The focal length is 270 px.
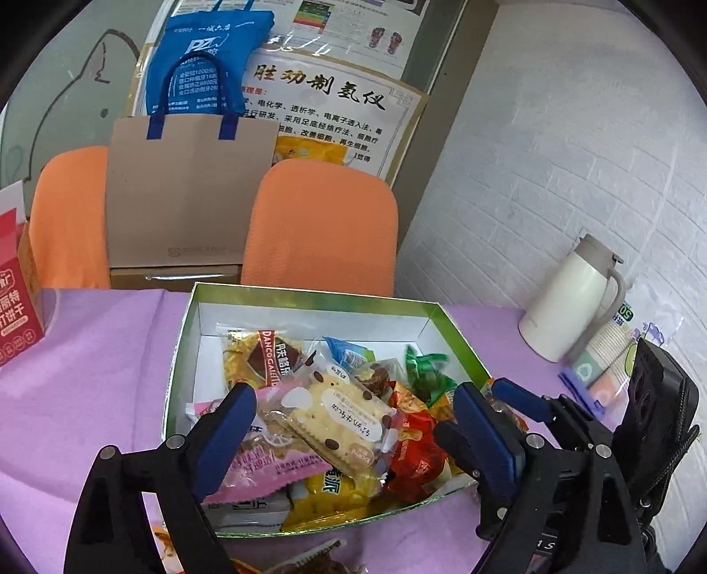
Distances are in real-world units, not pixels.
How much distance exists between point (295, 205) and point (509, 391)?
0.511m

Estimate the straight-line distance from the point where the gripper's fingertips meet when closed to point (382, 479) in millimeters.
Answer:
71

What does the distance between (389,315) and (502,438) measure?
247 millimetres

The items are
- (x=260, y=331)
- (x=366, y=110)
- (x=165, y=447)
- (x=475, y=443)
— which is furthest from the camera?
(x=366, y=110)

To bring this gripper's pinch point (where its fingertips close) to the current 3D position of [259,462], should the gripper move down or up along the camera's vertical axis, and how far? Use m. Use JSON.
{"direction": "down", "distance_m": 0.039}

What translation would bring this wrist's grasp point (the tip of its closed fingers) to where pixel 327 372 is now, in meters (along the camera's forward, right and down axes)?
(0.052, -0.018, 0.008)

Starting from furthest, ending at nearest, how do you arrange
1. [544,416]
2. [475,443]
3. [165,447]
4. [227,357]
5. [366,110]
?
[366,110] → [227,357] → [544,416] → [475,443] → [165,447]

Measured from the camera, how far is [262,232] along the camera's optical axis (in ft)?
1.706

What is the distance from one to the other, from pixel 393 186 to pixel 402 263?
0.314 m

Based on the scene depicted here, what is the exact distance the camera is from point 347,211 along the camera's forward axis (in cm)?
58.6

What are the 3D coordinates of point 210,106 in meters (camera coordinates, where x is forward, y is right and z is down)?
(0.466, -0.364, -0.515)

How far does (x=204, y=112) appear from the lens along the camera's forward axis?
18.67 inches

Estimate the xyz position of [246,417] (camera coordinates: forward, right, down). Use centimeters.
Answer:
(9.4, -4.2, 4.1)

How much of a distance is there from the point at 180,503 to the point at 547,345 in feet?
1.882

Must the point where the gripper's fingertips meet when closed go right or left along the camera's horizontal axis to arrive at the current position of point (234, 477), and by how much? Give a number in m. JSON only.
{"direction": "left", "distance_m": 0.058}

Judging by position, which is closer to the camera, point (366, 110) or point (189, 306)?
point (189, 306)

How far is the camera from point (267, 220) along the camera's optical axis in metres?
0.515

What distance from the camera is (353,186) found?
57.3 centimetres

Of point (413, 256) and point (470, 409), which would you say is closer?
point (470, 409)

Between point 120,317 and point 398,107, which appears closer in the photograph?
point 120,317

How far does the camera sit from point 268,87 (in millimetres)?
571

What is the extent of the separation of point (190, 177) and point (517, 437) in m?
0.672

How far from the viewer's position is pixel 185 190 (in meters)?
0.485

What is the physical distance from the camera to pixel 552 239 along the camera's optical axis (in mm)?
510

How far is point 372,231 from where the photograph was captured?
62.7cm

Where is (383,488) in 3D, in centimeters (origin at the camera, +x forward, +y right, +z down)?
(14.9, 1.9, 11.5)

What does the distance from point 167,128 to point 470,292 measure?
0.903 metres
